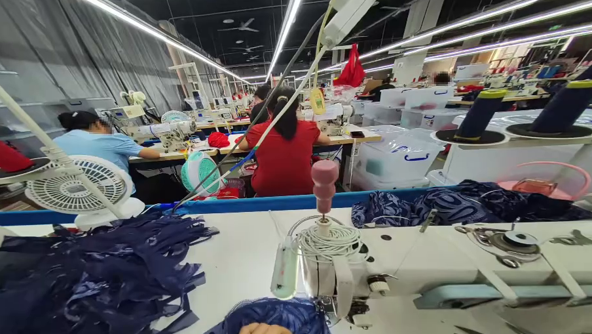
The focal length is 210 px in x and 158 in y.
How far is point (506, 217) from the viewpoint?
0.367m

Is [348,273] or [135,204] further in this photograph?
[135,204]

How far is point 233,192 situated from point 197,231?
878mm

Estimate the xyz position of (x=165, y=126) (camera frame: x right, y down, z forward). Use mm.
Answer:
(-901, -366, 1388)

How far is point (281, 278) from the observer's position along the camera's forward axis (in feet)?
0.658

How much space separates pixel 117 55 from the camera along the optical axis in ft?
12.433

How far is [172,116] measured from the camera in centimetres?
166.3

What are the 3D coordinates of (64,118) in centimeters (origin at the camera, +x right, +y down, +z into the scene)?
(-126.6, -35.7, 104.6)

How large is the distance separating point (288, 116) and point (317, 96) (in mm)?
672

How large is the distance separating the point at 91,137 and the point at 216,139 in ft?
2.253

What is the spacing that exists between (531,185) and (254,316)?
574mm

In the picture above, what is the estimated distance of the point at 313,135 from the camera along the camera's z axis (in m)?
1.141

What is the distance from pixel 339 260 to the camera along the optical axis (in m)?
0.172

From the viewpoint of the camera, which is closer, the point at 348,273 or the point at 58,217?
the point at 348,273

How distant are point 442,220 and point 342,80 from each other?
1607 millimetres

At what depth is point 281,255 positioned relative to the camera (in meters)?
0.229

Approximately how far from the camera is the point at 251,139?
118.3 centimetres

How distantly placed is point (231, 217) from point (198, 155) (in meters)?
0.751

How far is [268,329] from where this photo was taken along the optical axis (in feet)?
0.787

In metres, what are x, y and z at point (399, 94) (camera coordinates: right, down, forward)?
(1.655, -1.527, 3.948)
